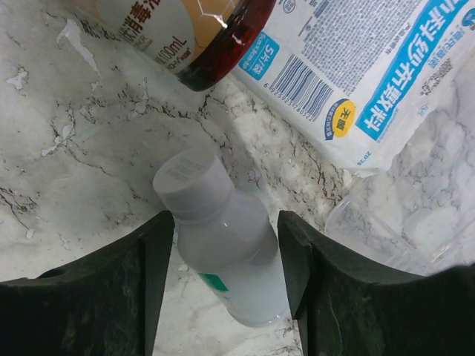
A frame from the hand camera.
<question>Suppose the small white plastic bottle at 223,245 and the brown bottle at 185,37 were aligned directly in front of the lens, one behind the other. Which would hide the other, the small white plastic bottle at 223,245 or the brown bottle at 185,37?
[A] the brown bottle [B] the small white plastic bottle</question>
<answer>[A] the brown bottle</answer>
<question>Suppose the image is rotated so its left edge becomes the top edge. Would the brown bottle at 185,37 be above or below the blue-and-white gauze packet at 371,74?
[A] above [B] below</question>
<answer>[A] above</answer>
<question>If the image were rotated a full 360 degrees, which side would the blue-and-white gauze packet at 371,74 be on, left or right?
[A] right [B] left</question>
<answer>[A] right</answer>
<question>Someone says the brown bottle at 185,37 is farther from the camera than the small white plastic bottle at 223,245. Are they right?
[A] yes [B] no</question>
<answer>[B] no</answer>
